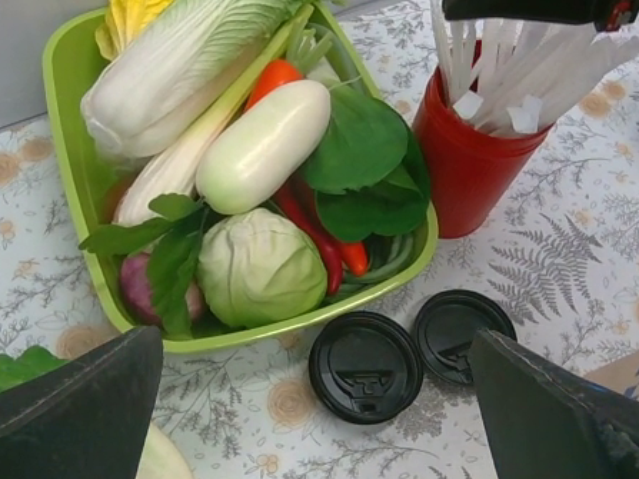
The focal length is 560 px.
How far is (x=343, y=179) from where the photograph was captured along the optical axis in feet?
1.40

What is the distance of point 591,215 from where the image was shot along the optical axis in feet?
1.93

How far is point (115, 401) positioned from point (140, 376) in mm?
16

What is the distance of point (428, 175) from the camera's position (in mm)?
473

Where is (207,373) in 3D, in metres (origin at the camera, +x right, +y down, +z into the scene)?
(-0.094, 0.113, 0.466)

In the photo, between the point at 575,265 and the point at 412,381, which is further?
the point at 575,265

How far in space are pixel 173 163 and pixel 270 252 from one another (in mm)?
108

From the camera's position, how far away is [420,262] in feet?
1.47

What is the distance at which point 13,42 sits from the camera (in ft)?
1.70

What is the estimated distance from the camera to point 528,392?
0.11m

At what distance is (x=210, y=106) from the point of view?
0.48 meters

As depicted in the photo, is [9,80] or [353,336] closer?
[353,336]

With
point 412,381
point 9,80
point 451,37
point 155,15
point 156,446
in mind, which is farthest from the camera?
point 9,80

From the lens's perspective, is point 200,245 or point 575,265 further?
point 575,265

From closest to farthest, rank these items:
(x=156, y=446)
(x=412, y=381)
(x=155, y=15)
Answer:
(x=156, y=446), (x=412, y=381), (x=155, y=15)

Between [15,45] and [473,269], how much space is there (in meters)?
0.47

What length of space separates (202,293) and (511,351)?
1.107 feet

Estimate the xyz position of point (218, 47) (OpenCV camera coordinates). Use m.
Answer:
(-0.080, -0.151, 0.452)

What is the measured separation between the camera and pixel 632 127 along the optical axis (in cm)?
65.3

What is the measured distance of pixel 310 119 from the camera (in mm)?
434

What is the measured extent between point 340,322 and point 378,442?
0.10m

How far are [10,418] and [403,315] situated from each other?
0.45 m

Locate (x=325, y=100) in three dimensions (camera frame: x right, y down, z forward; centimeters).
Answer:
(0.5, -10.8, 44.5)
